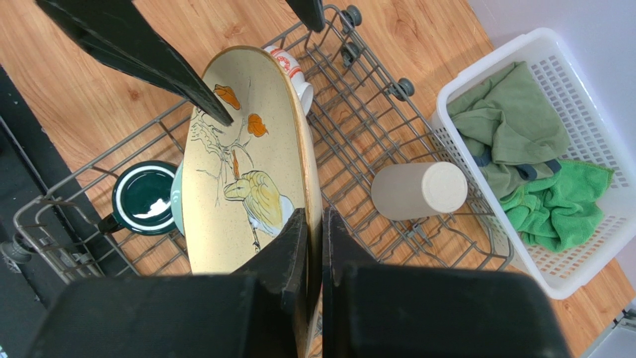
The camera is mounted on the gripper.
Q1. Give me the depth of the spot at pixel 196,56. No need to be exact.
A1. ~464 millimetres

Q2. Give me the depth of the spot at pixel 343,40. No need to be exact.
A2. ~454 millimetres

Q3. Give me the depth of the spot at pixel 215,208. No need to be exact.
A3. ~254 millimetres

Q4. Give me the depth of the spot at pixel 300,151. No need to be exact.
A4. ~134 millimetres

